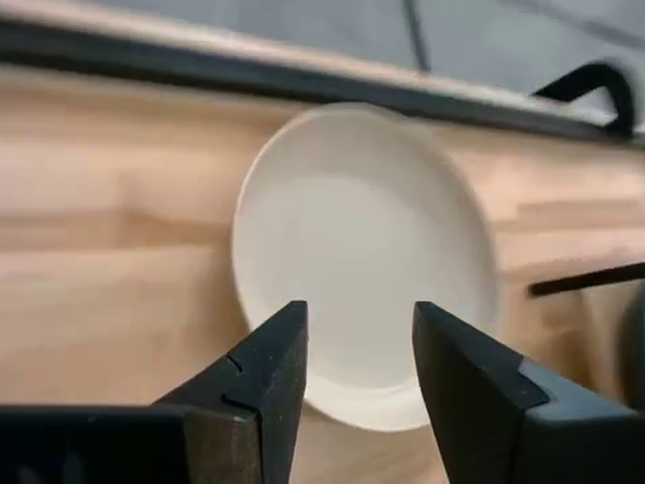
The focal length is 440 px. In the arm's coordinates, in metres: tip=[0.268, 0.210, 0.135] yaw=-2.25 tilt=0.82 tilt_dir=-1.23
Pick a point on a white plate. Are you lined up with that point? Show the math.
White plate: pixel (358, 256)
Where the gripper would land if lowered vertically: (211, 359)
Offset right in the picture: about 0.092 m
Offset up in the picture: about 0.071 m
Picture right, in the arm's axes = (cos(yaw), sin(yaw)) = (cos(-2.25), sin(-2.25)) = (-0.628, -0.778)
Picture up, in the arm's axes = (-sin(yaw), cos(yaw)) = (0.778, -0.628)
Move = offset right * picture right + offset up * picture up = 0.092 * (-0.628, -0.778) + 0.071 * (0.778, -0.628) = (-0.003, -0.116) m
New position = tip + move = (0.268, 0.210) + (-0.003, -0.116) = (0.265, 0.094) m
Length of the move = sqrt((-0.003)^2 + (-0.116)^2) = 0.116 m
Lined up (within 0.02 m)? 0.116 >= 0.02, so no
